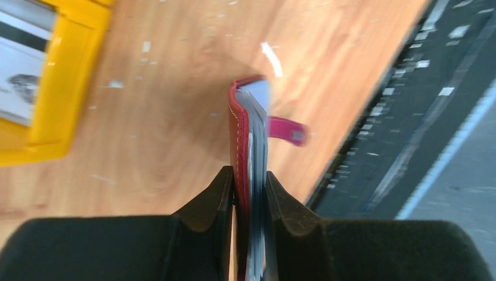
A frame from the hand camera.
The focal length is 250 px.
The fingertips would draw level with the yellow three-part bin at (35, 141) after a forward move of 28mm.
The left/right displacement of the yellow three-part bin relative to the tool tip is 151mm left.
